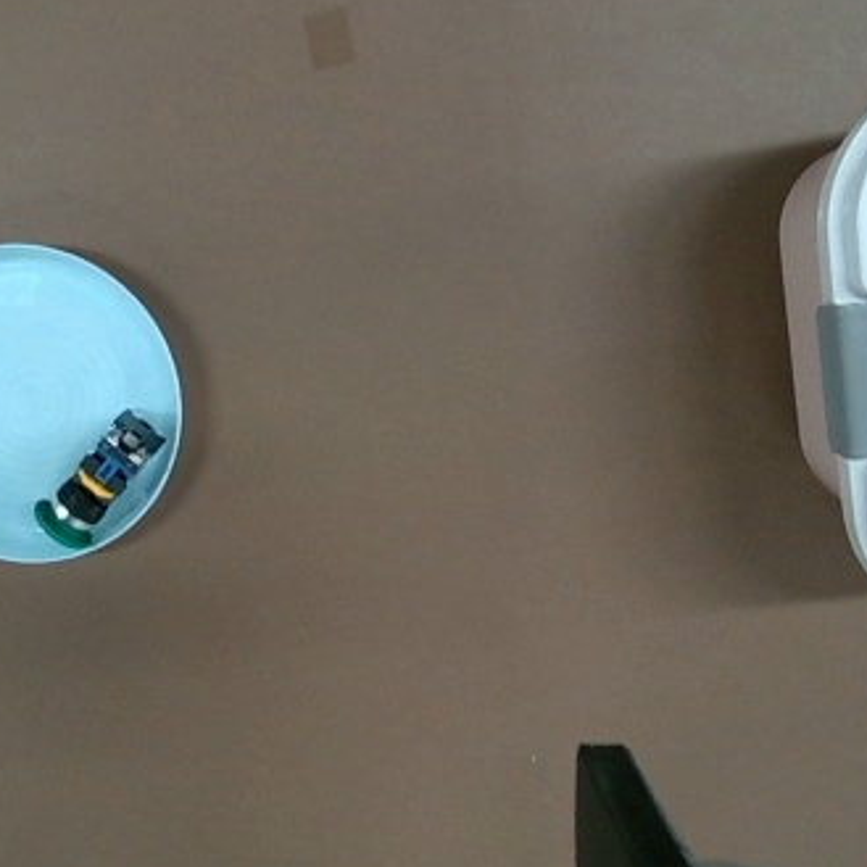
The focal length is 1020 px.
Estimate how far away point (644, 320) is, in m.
0.567
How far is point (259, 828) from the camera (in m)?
0.628
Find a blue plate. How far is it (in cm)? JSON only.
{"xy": [17, 349], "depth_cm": 59.4}
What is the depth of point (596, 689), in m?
0.599
